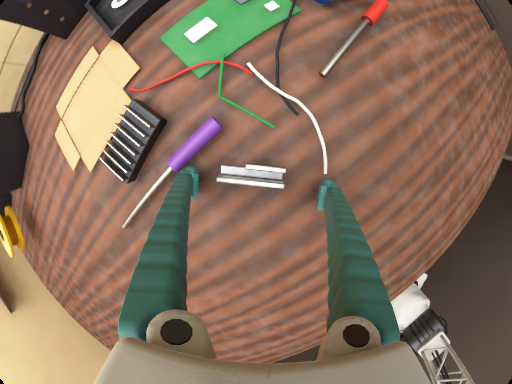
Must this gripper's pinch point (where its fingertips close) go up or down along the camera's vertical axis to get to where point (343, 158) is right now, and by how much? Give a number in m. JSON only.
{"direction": "up", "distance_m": 0.046}

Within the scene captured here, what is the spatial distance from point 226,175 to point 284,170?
8.7 centimetres

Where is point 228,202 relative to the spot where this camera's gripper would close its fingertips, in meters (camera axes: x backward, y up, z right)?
(-0.011, -0.027, -0.051)

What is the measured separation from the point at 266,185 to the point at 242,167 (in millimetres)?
49

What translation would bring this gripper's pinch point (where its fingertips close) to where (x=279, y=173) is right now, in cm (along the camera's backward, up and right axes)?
(1.1, 1.9, 3.1)

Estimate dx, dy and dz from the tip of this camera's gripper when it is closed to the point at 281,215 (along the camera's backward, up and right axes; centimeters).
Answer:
(-1.7, -5.0, 3.8)

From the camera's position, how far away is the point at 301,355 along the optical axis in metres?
1.386

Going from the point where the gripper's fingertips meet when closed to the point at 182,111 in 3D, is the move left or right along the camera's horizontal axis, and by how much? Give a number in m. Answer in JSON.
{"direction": "left", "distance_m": 0.124}

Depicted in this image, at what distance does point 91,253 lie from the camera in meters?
0.360

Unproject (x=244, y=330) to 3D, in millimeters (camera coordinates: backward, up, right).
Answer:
(-411, -365, -30)

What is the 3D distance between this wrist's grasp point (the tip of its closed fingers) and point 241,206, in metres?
0.047

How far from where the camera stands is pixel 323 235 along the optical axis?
0.330m

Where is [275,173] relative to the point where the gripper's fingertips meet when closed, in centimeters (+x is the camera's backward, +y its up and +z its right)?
(1.1, 1.9, 2.5)

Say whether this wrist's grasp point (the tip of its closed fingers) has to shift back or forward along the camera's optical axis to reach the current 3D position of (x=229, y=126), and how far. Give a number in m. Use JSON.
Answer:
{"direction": "back", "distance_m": 0.022}

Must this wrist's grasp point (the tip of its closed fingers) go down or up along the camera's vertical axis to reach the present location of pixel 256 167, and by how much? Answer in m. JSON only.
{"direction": "up", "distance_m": 0.025}

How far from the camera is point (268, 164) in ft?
0.973

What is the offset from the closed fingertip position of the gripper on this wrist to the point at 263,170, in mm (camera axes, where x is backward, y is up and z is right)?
(30, 21, 6)

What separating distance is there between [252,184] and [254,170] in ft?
0.096

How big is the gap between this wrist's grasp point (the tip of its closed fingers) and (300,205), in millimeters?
78

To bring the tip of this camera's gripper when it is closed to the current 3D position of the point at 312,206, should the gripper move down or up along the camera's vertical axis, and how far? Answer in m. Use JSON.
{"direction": "down", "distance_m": 0.035}
